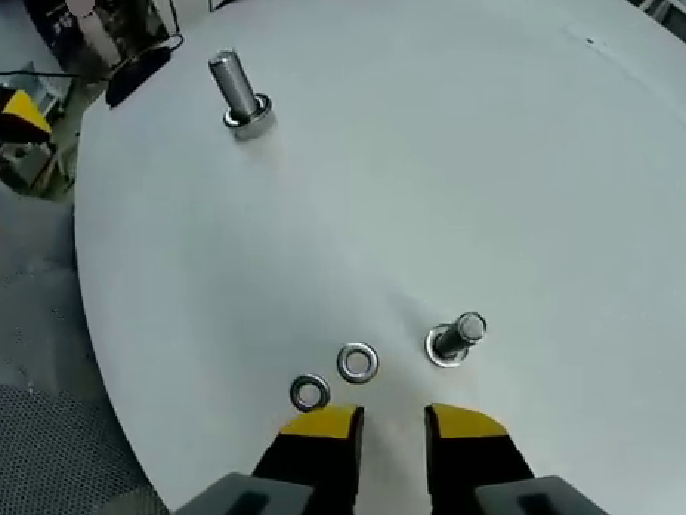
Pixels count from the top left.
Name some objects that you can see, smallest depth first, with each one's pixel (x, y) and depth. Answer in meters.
1. silver metal bolt: [447, 345], 0.118 m
2. metal washer: [352, 348], 0.146 m
3. silver metal bolt: [249, 114], 0.185 m
4. metal washer: [262, 119], 0.189 m

